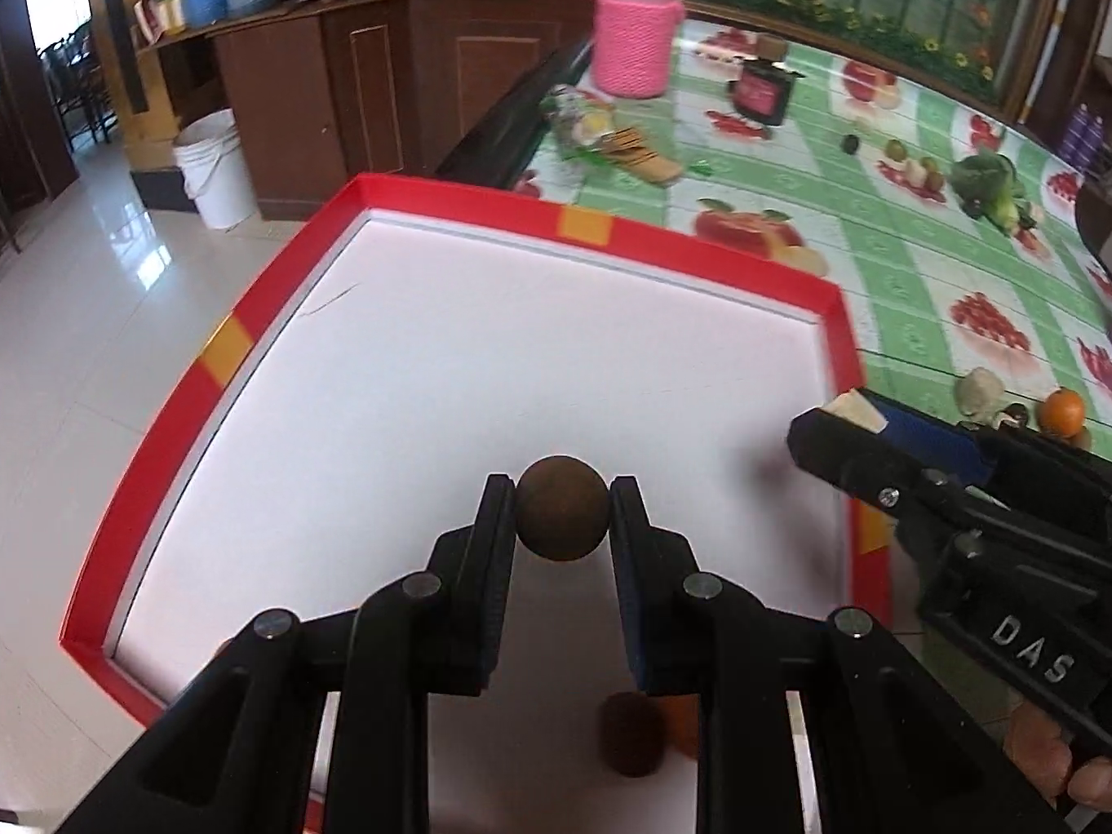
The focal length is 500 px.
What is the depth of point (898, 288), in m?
0.281
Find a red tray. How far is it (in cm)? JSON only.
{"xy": [257, 330], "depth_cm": 18.7}
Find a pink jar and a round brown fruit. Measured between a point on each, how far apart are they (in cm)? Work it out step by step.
Pink jar: at (637, 24), depth ≈ 37.7 cm
Round brown fruit: at (562, 516), depth ≈ 10.7 cm
Gap in the image plane ≈ 34.1 cm
Depth gap = 37.7 - 10.7 = 27.0 cm
Total distance = √(gap in the image plane² + depth gap²) = √(34.1² + 27.0²) = 43.5 cm
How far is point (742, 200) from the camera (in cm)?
32.9
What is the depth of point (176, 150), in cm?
124.6
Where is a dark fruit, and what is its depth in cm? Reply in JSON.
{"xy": [633, 734], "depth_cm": 11.8}
